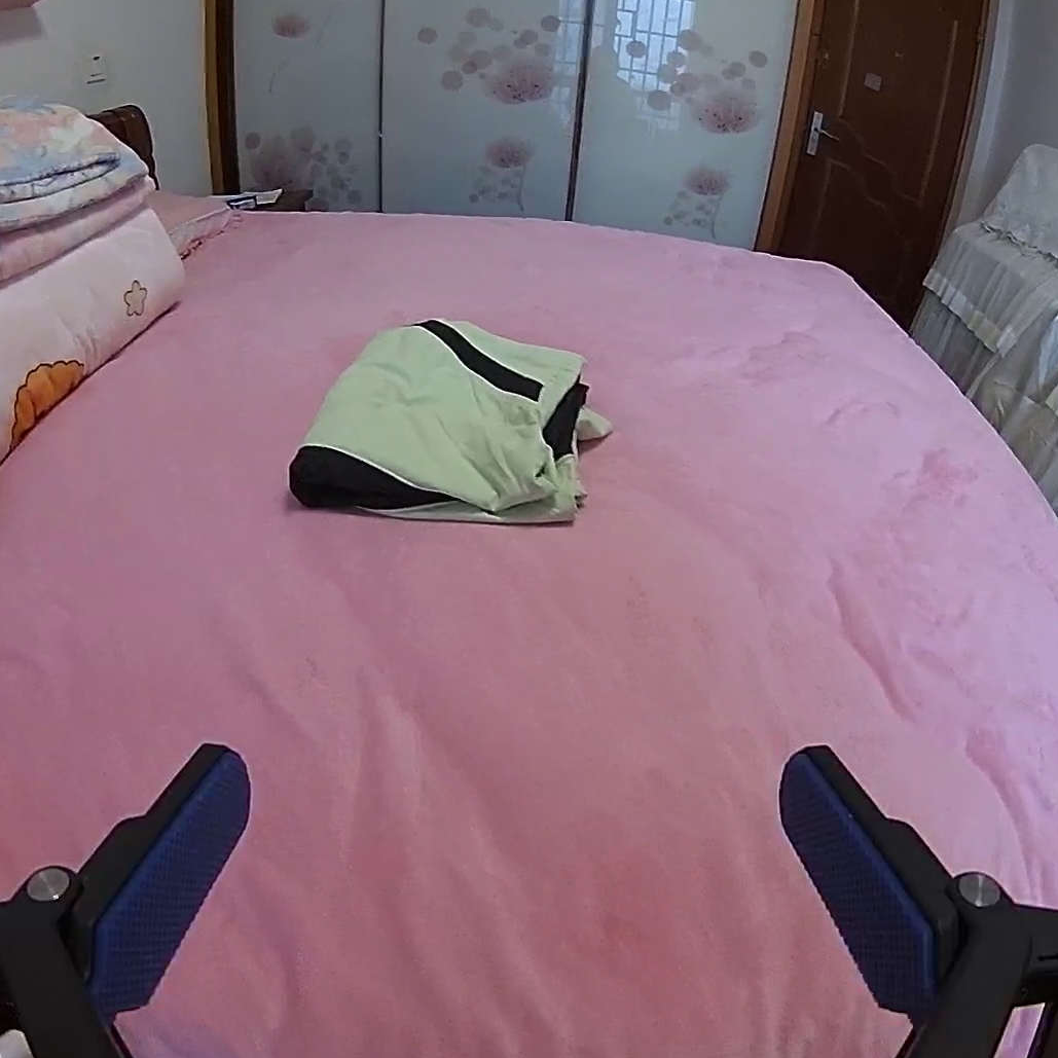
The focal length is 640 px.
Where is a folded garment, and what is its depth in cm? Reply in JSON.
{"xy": [444, 427], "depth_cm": 64.0}
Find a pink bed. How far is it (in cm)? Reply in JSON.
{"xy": [614, 699], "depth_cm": 45.5}
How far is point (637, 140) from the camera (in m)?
1.793
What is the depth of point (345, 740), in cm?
41.7
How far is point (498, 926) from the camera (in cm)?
33.3
